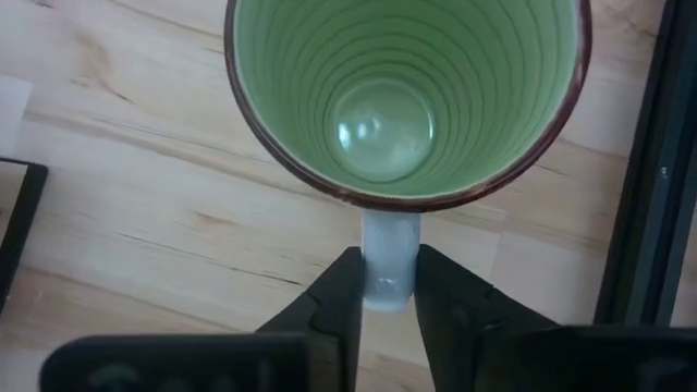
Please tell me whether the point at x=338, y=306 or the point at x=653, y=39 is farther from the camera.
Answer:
For the point at x=338, y=306 versus the point at x=653, y=39, the deeper object is the point at x=653, y=39.
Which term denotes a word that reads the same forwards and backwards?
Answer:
A palindrome
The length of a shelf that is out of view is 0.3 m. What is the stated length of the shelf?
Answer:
The stated length of the shelf is 0.3 m.
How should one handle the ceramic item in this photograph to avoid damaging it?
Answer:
Grip firmly and set down gently.
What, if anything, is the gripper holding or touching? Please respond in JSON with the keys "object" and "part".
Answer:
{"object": "mug", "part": "handle"}
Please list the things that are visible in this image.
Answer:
Mug, gripper fingers, wooden surface, dark-edged objects
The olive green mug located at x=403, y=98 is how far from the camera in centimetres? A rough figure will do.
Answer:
The range from the camera to the olive green mug located at x=403, y=98 is 15 cm.
